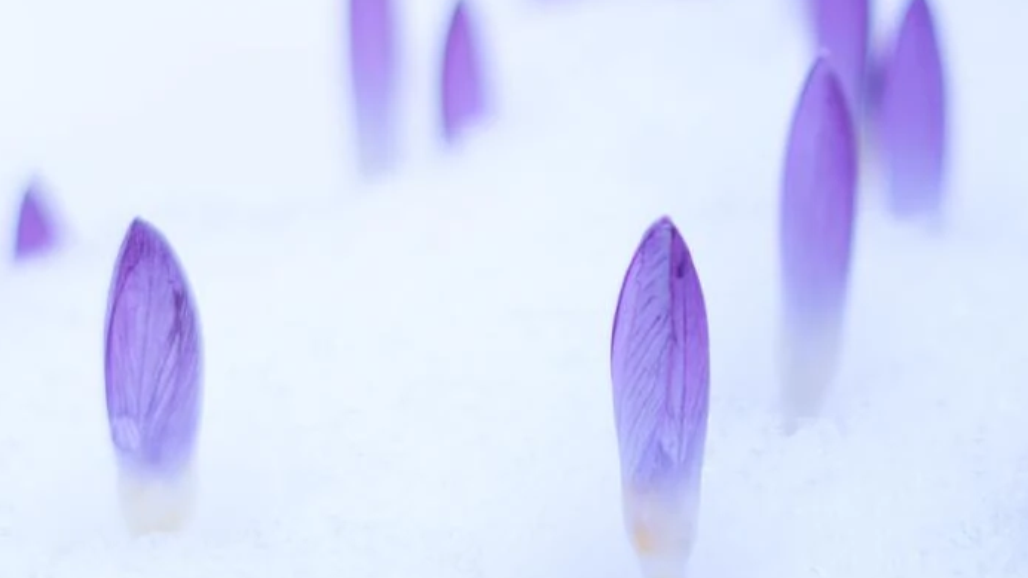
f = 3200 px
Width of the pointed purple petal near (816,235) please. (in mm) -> 9
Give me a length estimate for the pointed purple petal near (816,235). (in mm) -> 48
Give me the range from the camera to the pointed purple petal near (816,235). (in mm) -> 435
